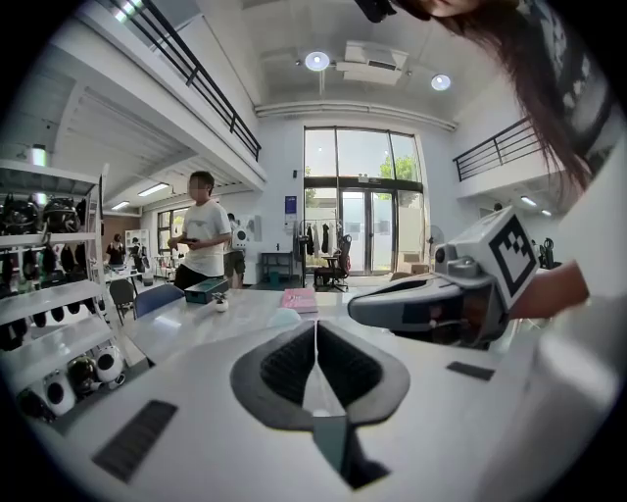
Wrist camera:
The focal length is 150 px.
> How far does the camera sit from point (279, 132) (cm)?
337.4 cm
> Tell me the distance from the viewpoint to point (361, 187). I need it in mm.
3640 mm
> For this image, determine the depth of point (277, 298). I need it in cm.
77.5 cm
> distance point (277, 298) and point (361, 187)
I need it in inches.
146.4 in
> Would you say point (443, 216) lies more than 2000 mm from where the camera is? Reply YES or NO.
YES
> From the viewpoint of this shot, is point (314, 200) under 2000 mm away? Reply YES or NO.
NO
